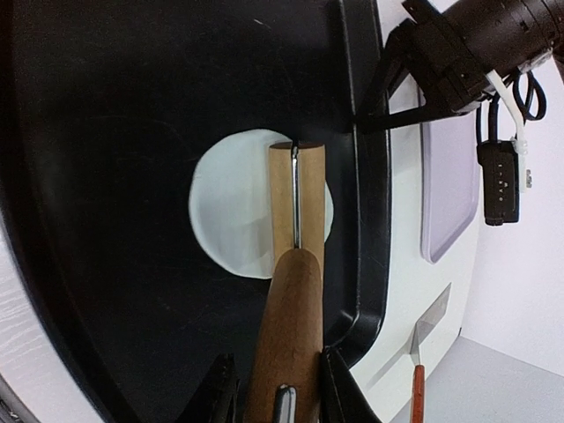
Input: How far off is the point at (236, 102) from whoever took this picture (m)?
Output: 0.158 m
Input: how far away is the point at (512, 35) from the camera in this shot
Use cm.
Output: 10.9 cm
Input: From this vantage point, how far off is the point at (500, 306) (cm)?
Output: 54.8 cm
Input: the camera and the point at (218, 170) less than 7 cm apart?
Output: Nope
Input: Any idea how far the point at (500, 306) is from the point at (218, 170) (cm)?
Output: 72.0 cm
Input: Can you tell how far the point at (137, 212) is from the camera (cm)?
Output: 13.6 cm
